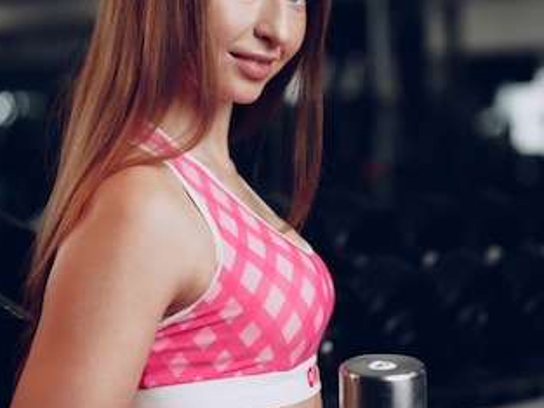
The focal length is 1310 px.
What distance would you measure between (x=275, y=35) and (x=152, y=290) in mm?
234

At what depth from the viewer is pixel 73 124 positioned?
952 mm

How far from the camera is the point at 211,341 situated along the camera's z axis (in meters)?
0.89

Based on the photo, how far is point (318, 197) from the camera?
4.73ft

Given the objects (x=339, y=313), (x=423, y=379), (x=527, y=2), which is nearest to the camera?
(x=423, y=379)

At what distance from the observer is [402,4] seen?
12.9ft

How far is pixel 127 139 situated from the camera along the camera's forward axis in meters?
0.90

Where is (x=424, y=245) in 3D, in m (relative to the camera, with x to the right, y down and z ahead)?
(0.24, 0.07, 2.05)

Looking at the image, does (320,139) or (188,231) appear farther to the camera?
(320,139)

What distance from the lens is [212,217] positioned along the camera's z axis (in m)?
0.89

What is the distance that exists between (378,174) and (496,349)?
6.51 ft

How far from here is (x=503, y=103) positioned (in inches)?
308

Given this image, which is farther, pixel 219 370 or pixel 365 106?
pixel 365 106

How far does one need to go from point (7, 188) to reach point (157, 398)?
10.6 ft

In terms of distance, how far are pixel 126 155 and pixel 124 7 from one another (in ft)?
0.37

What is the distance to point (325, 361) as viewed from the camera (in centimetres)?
146

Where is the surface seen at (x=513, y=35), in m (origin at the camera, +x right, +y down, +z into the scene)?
(1.52, -1.06, 8.18)

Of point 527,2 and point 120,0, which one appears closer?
point 120,0

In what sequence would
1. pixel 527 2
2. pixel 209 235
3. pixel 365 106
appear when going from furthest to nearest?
pixel 527 2
pixel 365 106
pixel 209 235

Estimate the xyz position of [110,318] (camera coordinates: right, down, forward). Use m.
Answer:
(-0.10, 0.07, 0.80)

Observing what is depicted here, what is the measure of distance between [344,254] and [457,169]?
2841 mm

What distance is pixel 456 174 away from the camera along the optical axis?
449cm

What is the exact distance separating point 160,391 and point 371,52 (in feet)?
10.1
